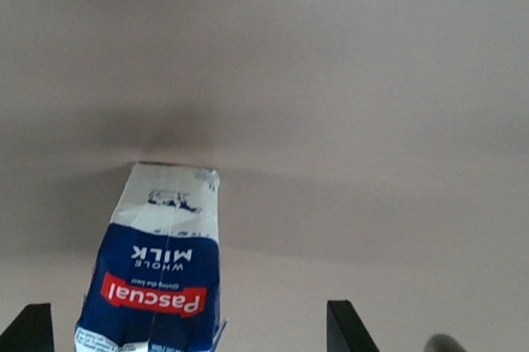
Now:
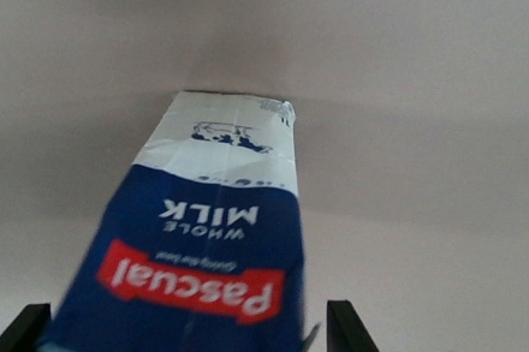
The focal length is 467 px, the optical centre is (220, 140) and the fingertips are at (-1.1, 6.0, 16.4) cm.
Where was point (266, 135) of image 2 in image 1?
[198, 199]
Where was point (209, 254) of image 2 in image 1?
[162, 279]
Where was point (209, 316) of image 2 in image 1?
[164, 313]
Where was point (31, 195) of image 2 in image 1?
[19, 234]
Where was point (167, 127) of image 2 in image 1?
[130, 194]
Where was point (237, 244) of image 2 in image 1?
[179, 273]
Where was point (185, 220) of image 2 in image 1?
[147, 259]
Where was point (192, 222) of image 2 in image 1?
[151, 260]
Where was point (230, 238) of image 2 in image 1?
[175, 269]
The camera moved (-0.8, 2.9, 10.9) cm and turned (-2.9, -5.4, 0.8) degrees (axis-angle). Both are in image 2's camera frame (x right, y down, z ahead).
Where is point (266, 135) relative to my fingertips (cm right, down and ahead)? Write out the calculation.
Match in image 1: (198, 199)
Lens distortion: small
Corrected for the turn = (198, 199) rotated by (2.9, 5.4, -0.8) degrees = (243, 175)
Shift in y = 175 - 135 = 40 px
Pixels from centre = 175 - 140 = 35 px
Depth = (focal length * move down - pixels from centre * move ahead) / shift = (467 * 2.9 - 35 * 10.9) / 40 = (1354.3 - 381.5) / 40 = 972.8 / 40 = 24.3 cm
Right of the camera = (x - centre x) * depth / focal length = (266 - 220) * 24.3 / 467 = 2.4 cm
Down from the camera = (y - centre y) * depth / focal length = (135 - 140) * 24.3 / 467 = -0.3 cm
From the fingertips = (right, down, depth) - fingertips = (2.4, -0.3, 24.3) - (-1.1, 6.0, 16.4) = (3.5, -6.3, 7.9) cm
Between the fingers? no
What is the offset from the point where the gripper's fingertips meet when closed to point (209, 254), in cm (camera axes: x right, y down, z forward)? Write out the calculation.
Match in image 1: (162, 279)
Lens distortion: small
Corrected for the turn = (162, 279) rotated by (2.9, 5.4, -0.8) degrees = (209, 253)
Shift in y = 253 - 254 = -1 px, too small to triangulate
Depth by eye ≈ 14.7 cm
Right of the camera = (x - centre x) * depth / focal length = (209 - 220) * 14.7 / 467 = -0.3 cm
Down from the camera = (y - centre y) * depth / focal length = (254 - 140) * 14.7 / 467 = 3.6 cm
From the fingertips = (right, down, depth) - fingertips = (-0.3, 3.6, 14.7) - (-1.1, 6.0, 16.4) = (0.8, -2.4, -1.7) cm
Between the fingers? no
